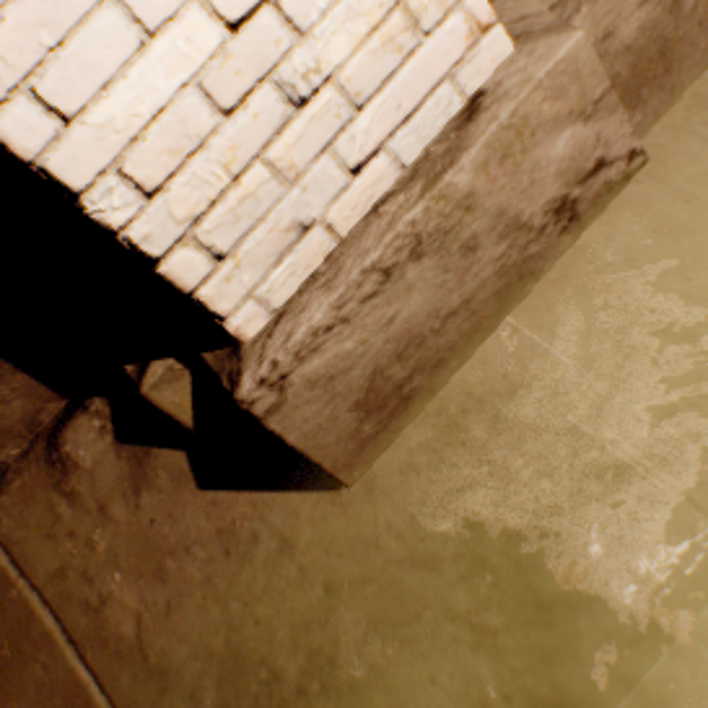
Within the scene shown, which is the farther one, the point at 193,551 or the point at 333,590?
the point at 193,551

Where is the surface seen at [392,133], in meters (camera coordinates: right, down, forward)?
(0.08, -0.45, 1.68)

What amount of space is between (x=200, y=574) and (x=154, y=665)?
0.71 ft

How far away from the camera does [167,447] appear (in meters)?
2.07

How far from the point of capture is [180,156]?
1.48m

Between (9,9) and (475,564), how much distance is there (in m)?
1.26

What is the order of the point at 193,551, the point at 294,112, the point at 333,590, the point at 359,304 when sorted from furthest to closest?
the point at 193,551 > the point at 333,590 > the point at 359,304 > the point at 294,112

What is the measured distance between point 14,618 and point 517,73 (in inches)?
67.7

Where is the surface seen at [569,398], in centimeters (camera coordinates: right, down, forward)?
(45, 9, 171)

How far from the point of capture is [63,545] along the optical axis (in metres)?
2.08

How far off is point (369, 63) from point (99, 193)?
568 millimetres

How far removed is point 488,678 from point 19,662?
3.83 ft

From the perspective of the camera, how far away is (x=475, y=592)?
5.27ft

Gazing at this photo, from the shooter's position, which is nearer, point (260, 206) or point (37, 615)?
point (260, 206)

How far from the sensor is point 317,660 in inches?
67.7

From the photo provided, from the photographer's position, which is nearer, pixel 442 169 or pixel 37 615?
pixel 442 169

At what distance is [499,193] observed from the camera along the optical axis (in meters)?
1.71

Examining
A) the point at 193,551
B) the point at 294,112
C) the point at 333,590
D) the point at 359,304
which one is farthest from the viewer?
the point at 193,551

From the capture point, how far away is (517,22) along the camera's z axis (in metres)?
1.78

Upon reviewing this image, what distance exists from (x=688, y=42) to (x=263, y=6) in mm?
1023

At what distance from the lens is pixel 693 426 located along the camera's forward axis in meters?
1.53

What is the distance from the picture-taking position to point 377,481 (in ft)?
6.05

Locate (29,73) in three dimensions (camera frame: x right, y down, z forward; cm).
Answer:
(-50, -44, 131)
